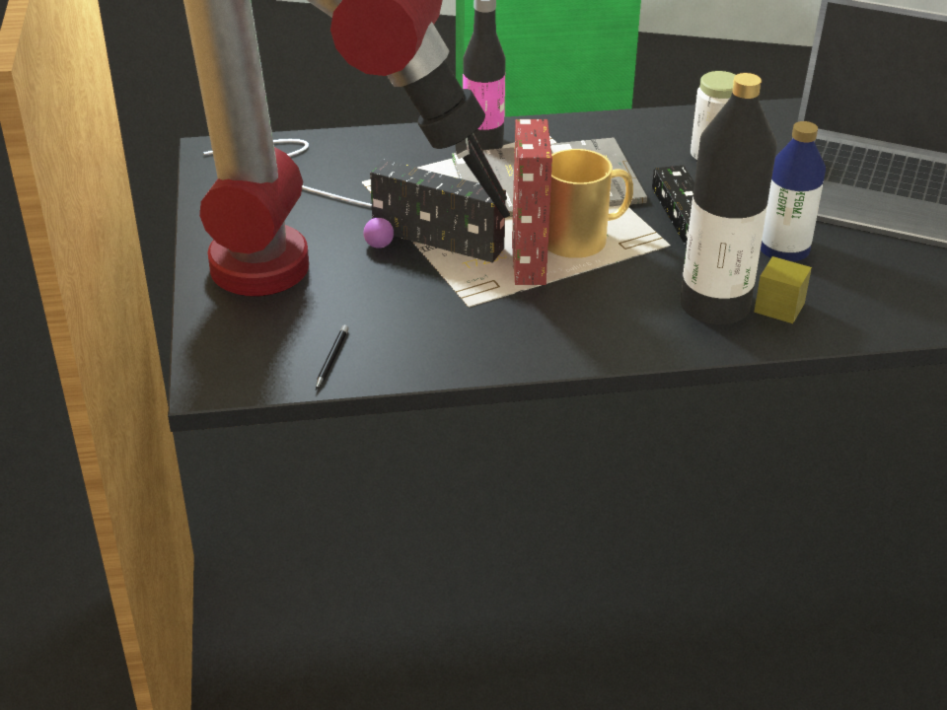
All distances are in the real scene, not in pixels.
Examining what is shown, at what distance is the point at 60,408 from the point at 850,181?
1761mm

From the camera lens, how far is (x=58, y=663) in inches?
95.07

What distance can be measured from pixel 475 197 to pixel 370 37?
330mm

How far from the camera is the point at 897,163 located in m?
1.986

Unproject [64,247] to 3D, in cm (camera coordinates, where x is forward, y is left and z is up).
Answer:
(148.2, 43.8, 11.6)

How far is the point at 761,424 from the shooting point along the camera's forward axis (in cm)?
291.8

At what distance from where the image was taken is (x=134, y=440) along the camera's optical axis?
1914 millimetres

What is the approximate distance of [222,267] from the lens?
5.690 ft

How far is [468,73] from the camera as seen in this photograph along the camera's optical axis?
1.951m

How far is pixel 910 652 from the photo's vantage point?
244.6 centimetres

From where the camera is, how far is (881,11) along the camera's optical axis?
194.6 centimetres

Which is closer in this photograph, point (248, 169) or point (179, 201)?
point (248, 169)

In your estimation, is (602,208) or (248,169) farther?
(602,208)

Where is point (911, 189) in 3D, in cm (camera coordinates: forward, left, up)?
(193.2, -61.2, 23.0)

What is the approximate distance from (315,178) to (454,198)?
286 millimetres

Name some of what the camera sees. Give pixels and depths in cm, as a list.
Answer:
- ball (378, 233): 180.4 cm
- block (782, 289): 168.7 cm

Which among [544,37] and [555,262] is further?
[544,37]

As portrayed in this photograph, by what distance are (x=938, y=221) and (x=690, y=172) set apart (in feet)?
1.143
